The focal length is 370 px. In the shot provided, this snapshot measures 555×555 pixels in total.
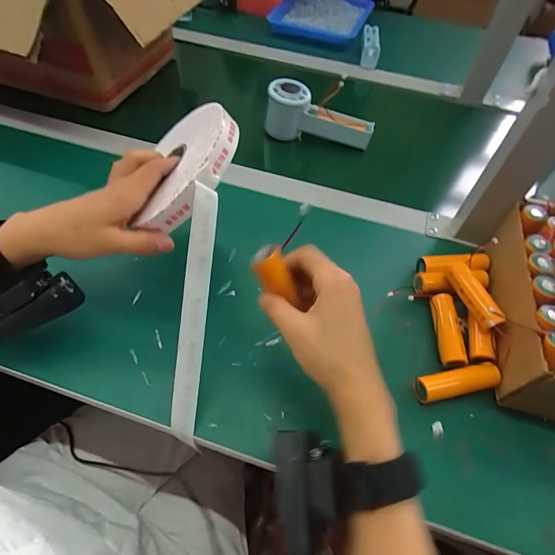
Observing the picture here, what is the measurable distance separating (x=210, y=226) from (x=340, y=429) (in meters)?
0.17

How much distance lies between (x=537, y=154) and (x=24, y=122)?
62.2 centimetres

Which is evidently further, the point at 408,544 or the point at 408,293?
the point at 408,293

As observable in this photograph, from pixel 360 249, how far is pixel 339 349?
0.26m

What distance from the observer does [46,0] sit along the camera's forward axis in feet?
1.42

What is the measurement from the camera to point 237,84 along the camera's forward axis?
30.81 inches

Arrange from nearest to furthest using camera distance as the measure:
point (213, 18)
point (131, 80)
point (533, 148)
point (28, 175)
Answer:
1. point (533, 148)
2. point (28, 175)
3. point (131, 80)
4. point (213, 18)

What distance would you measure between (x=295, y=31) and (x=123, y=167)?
1.840ft

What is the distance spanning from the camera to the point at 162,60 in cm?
62.6

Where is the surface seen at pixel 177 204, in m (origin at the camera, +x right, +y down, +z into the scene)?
(-0.078, -0.055, 0.285)

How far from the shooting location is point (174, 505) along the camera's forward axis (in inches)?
16.17

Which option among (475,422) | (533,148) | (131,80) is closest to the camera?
(475,422)

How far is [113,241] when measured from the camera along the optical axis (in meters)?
0.28

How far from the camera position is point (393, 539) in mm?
198

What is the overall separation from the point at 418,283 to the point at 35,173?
483 millimetres

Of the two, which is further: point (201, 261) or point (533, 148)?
point (533, 148)

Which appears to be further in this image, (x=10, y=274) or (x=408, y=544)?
(x=10, y=274)

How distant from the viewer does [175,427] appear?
286 millimetres

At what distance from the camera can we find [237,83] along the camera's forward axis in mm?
780

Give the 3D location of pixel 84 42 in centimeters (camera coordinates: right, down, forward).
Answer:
(-24.5, -29.3, 48.0)

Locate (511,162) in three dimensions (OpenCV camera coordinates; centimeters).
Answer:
(21.8, -10.5, 35.8)

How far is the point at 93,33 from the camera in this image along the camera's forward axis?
0.48 m
